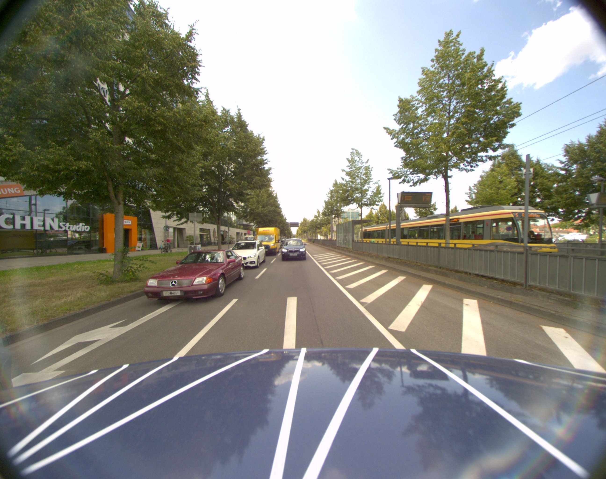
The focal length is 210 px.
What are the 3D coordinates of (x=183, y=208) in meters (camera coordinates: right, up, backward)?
(-10.16, 2.83, -17.91)

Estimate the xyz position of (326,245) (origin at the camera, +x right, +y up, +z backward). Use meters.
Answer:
(3.59, -0.64, -33.64)

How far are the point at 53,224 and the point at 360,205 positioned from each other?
2443 cm

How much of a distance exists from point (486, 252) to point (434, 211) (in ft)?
77.0

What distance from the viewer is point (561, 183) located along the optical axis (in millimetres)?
20986

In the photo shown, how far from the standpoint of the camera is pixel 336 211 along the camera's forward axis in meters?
25.9

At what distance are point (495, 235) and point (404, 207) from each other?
654cm

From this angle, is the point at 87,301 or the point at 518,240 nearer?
the point at 87,301

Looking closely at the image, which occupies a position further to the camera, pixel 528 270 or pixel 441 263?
pixel 441 263

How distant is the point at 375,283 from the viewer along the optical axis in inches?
307

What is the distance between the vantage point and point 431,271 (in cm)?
803

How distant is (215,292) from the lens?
5.66 meters

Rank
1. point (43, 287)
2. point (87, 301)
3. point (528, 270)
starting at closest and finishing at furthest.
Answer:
point (528, 270), point (87, 301), point (43, 287)

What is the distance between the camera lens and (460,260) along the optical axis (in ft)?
21.6

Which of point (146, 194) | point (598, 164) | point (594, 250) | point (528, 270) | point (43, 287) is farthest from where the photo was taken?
point (598, 164)

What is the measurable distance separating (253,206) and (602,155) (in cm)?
3686

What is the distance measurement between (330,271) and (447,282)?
4999mm

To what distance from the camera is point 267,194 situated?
36154 mm

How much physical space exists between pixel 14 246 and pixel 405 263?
138 ft

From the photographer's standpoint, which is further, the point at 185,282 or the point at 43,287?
the point at 43,287

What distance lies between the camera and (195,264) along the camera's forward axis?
7707 mm

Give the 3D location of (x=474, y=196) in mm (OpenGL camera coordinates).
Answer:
(15465, 4081, -19310)

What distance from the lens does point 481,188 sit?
18.9 metres
